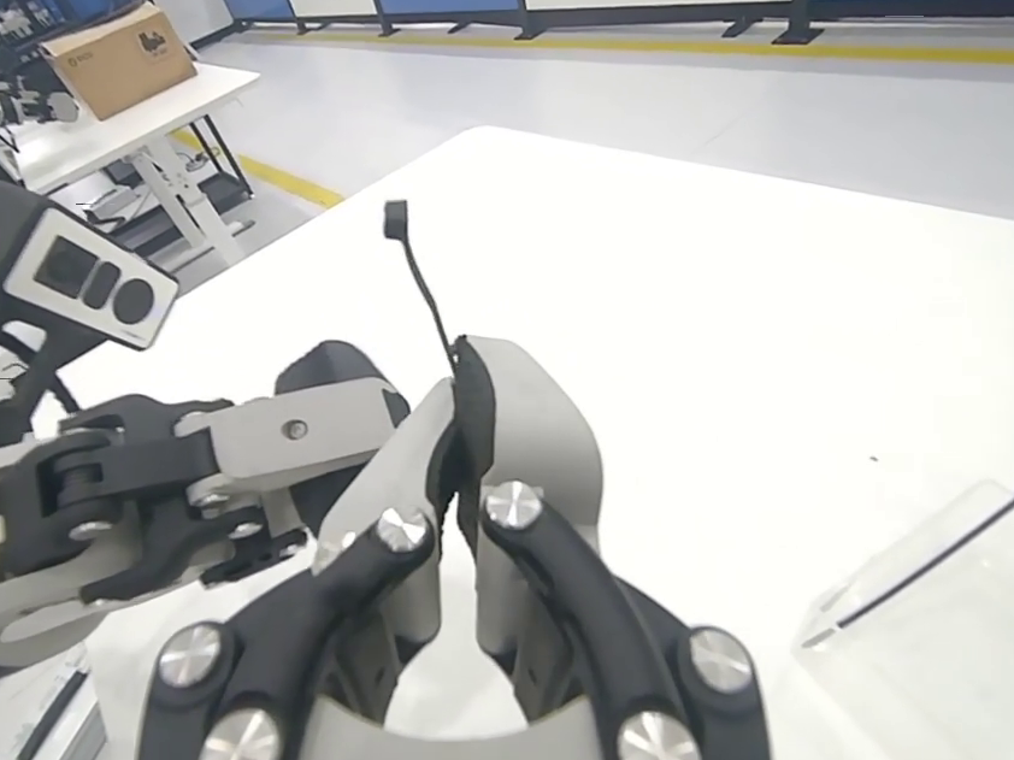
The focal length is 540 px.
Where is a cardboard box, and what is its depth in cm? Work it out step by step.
Location: (116, 63)
Edge pixels: (67, 85), (174, 31)
Span in the image = sqrt((174 - 67)^2 + (85 - 31)^2) = 120 px
True span ≈ 30.2 cm
Distance from the camera = focal length * true span / span in the image = 540 * 30.2 / 120 = 135.9 cm
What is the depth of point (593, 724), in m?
0.063
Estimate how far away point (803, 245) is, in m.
0.380
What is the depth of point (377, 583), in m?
0.076
